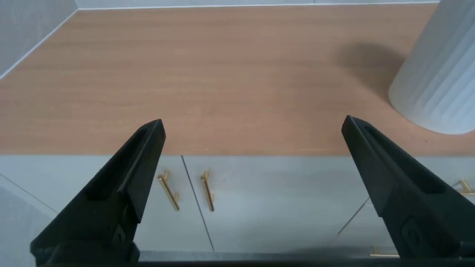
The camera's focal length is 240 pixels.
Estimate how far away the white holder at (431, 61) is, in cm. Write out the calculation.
True size ~ 18.9 cm
Edge pixels: (431, 16), (431, 130)
Apparent size = 130 - 16 = 114 px
Depth = focal length * true size / apparent size = 240 * 18.9 / 114 = 39.8 cm
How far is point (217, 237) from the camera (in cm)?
90.3
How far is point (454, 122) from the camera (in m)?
0.405
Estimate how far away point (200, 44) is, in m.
0.628
